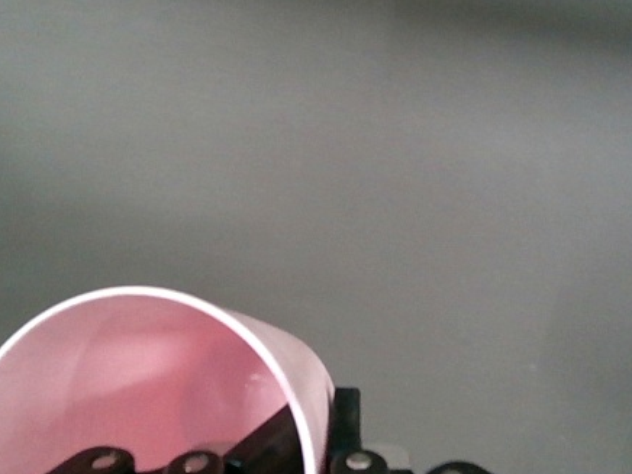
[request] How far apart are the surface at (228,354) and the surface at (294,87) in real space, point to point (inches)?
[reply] 14.2 in
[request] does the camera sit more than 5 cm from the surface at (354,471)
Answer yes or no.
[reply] Yes
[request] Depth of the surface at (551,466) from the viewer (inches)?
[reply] 22.8 in
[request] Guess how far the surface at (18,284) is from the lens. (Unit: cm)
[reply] 60.1 cm
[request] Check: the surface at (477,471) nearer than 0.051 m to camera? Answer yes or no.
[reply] No
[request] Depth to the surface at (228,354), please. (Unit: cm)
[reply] 22.1 cm
